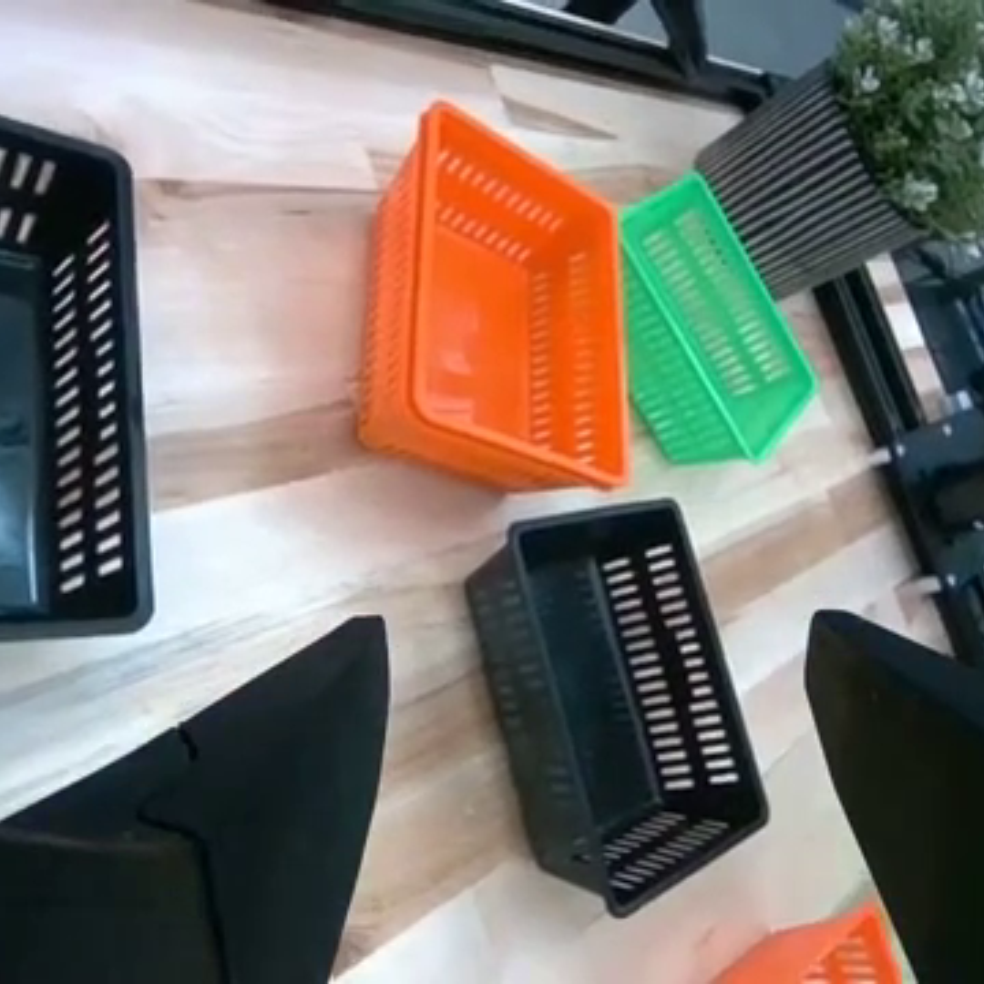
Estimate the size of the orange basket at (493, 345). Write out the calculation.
True span ≈ 16.2 cm
Edge pixels: (491, 481), (513, 146)
Apparent span = √((513 − 491)² + (481 − 146)²) = 336 px
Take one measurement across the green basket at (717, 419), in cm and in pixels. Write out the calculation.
True span ≈ 16.6 cm
Edge pixels: (623, 212), (765, 458)
Apparent span = √((765 − 623)² + (458 − 212)²) = 284 px
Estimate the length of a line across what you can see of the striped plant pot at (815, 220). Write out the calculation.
True span ≈ 12.9 cm
Edge pixels: (758, 109), (849, 271)
Apparent span = √((849 − 758)² + (271 − 109)²) = 186 px
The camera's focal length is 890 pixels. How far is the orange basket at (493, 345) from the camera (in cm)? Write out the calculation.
Depth = focal length × true span ÷ apparent span = 890 × 16.2 ÷ 336 = 42.9 cm
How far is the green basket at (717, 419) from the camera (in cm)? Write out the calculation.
Depth = focal length × true span ÷ apparent span = 890 × 16.6 ÷ 284 = 52.0 cm
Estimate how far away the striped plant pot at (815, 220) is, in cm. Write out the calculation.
Depth = focal length × true span ÷ apparent span = 890 × 12.9 ÷ 186 = 61.7 cm
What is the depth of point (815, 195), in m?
0.585
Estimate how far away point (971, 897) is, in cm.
7.5
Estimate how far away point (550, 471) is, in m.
0.387
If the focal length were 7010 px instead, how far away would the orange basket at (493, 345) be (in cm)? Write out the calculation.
Depth = focal length × true span ÷ apparent span = 7010 × 16.2 ÷ 336 = 338.0 cm
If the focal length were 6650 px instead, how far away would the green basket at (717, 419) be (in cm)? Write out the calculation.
Depth = focal length × true span ÷ apparent span = 6650 × 16.6 ÷ 284 = 388.7 cm
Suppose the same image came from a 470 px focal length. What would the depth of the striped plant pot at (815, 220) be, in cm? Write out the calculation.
Depth = focal length × true span ÷ apparent span = 470 × 12.9 ÷ 186 = 32.6 cm
